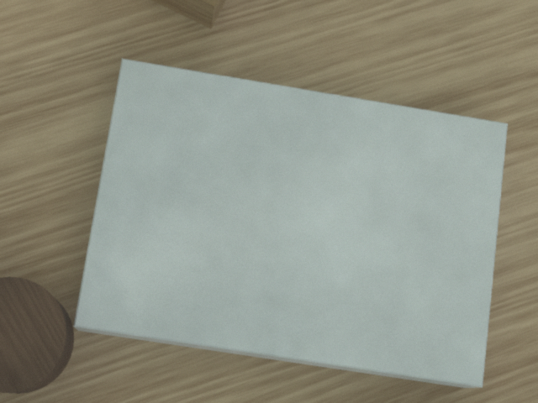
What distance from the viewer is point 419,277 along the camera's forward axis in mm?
527

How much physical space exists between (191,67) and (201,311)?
0.467 feet

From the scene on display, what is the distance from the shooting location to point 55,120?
0.554 m

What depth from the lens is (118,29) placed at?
1.864 feet

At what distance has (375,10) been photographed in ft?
1.923

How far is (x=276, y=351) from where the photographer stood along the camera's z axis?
512 millimetres

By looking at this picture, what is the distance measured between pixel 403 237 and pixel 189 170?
0.383 ft

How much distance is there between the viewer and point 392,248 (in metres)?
0.528

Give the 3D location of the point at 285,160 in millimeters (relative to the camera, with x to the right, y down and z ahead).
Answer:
(9, -21, 531)

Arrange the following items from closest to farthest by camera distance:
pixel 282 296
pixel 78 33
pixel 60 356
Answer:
pixel 60 356, pixel 282 296, pixel 78 33

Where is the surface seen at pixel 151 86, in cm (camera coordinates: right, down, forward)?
(-6.1, -6.0, 53.2)

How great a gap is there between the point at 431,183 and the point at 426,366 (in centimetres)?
9.6

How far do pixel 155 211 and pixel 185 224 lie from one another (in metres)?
0.016

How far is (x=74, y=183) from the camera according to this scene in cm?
54.9

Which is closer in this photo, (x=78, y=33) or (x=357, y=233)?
(x=357, y=233)

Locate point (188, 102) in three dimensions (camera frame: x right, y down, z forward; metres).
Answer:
(-0.042, -0.052, 0.532)

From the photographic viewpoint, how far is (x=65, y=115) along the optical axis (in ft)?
1.822

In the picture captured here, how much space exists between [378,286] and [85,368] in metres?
0.159

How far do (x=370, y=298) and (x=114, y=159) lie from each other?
0.491 feet

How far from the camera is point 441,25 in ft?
1.931

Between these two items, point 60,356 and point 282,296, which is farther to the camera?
point 282,296

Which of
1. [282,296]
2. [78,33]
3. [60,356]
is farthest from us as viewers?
[78,33]
